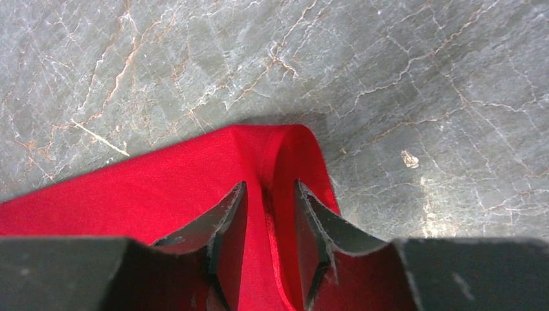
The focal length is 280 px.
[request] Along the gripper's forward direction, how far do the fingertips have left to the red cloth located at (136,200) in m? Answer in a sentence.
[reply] The forward distance from the fingertips along the tool axis to the red cloth located at (136,200) is 0.032m.
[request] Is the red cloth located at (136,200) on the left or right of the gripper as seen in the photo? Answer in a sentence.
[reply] To bring the tool in line with the red cloth located at (136,200), nudge it left.
